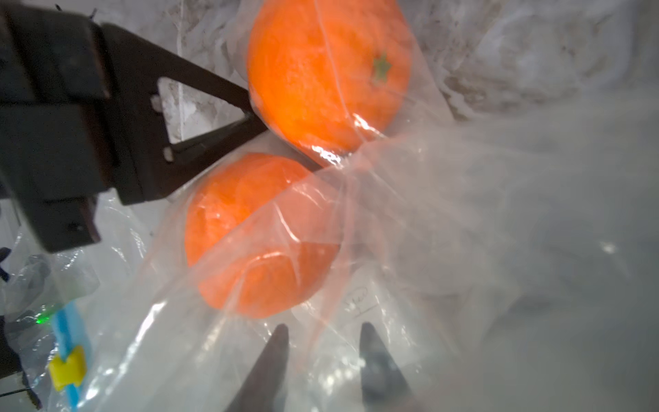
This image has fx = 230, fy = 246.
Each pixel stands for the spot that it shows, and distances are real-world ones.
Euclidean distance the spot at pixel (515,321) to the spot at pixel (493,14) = 14.9cm
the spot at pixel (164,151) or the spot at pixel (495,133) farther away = the spot at pixel (495,133)
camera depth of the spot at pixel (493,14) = 12.5cm
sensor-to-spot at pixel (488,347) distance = 11.5cm
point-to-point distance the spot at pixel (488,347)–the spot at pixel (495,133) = 10.1cm
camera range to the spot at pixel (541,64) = 11.5cm
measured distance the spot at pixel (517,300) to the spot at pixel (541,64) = 11.0cm
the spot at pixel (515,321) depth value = 11.2cm
